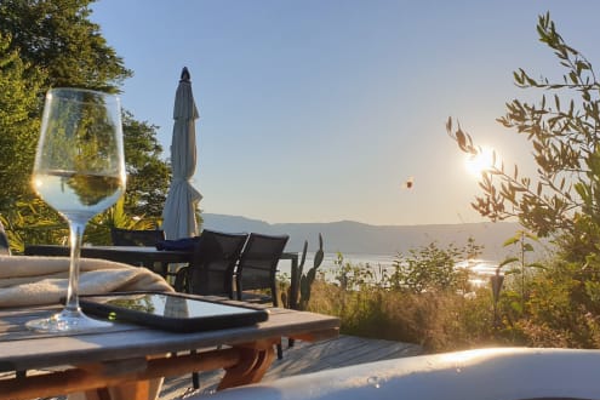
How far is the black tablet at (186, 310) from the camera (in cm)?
89.4
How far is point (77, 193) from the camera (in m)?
0.789
